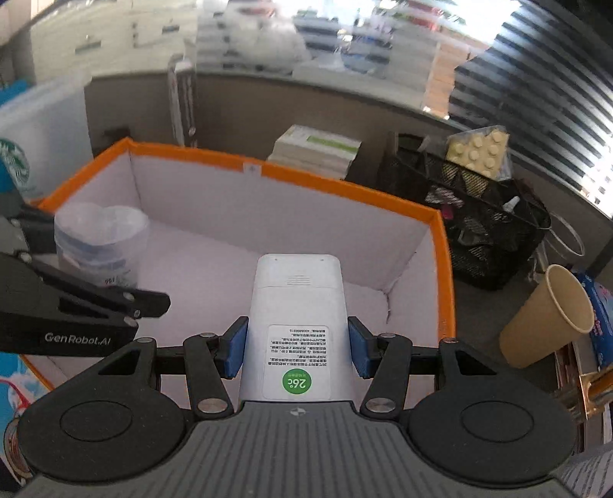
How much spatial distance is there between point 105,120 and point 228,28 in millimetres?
329

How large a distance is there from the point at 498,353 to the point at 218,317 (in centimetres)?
27.6

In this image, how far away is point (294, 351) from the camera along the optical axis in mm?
120

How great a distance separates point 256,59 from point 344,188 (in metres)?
0.24

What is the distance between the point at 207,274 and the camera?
258mm

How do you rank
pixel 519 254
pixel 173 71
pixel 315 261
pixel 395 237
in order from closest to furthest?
1. pixel 315 261
2. pixel 395 237
3. pixel 519 254
4. pixel 173 71

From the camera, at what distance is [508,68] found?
0.20m

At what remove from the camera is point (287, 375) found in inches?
4.41

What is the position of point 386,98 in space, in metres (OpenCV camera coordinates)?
(0.108, -0.184, 0.290)

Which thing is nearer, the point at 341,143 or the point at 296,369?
the point at 296,369

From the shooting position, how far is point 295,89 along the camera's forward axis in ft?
1.02

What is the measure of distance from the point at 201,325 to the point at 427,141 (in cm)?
28.8

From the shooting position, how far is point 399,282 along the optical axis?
23.5cm

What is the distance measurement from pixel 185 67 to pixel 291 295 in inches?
11.83

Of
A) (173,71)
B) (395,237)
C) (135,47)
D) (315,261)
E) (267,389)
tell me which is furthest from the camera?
(135,47)

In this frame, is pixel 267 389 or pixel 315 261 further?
pixel 315 261

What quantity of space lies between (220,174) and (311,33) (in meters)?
0.21

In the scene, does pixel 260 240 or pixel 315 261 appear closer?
pixel 315 261

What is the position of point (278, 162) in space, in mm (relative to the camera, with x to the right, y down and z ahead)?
(-20, -111, 333)

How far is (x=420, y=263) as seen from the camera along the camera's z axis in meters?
0.20

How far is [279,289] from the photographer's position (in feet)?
0.49

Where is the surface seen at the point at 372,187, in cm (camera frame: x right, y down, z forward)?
(10.2, -8.8, 36.0)

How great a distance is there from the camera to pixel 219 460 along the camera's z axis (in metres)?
0.04
